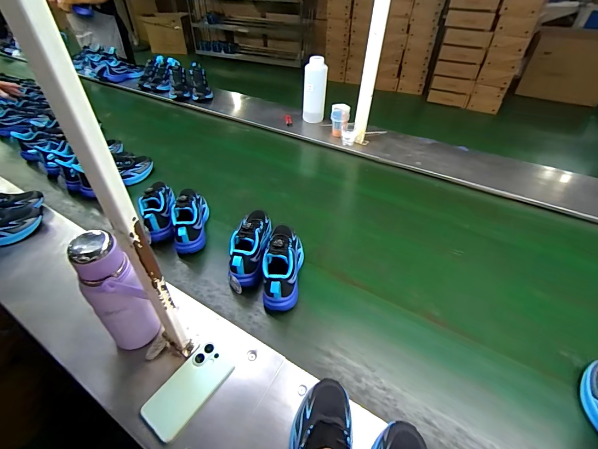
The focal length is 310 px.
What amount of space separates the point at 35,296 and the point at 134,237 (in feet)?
1.755

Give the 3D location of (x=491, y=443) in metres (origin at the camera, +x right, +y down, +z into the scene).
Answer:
(0.308, 0.352, 0.543)

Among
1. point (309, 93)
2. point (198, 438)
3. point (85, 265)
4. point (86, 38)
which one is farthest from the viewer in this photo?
point (86, 38)

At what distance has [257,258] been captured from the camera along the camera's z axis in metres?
0.723

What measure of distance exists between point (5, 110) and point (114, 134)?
17.66 inches

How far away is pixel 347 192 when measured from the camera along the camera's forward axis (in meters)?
1.331

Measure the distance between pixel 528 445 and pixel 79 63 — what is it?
2509 mm

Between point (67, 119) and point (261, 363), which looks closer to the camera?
point (67, 119)

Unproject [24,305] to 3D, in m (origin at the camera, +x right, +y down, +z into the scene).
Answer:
(-0.631, 0.184, 0.677)

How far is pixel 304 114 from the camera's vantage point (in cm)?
133.9

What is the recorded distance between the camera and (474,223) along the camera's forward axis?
1.124 m

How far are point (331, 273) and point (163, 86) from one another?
1.434 meters

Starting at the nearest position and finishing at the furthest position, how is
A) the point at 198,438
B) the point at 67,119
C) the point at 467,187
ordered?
the point at 67,119 → the point at 198,438 → the point at 467,187

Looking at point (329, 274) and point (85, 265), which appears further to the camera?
point (329, 274)

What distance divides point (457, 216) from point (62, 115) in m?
1.182

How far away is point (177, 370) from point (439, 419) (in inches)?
18.27

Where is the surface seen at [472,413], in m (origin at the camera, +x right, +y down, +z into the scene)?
(0.295, 0.324, 0.572)

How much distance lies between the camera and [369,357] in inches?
24.81

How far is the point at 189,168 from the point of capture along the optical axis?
113.9 cm

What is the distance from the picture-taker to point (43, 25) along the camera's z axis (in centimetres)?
22.4

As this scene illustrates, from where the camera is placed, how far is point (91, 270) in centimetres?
45.0

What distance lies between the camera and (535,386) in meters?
0.629
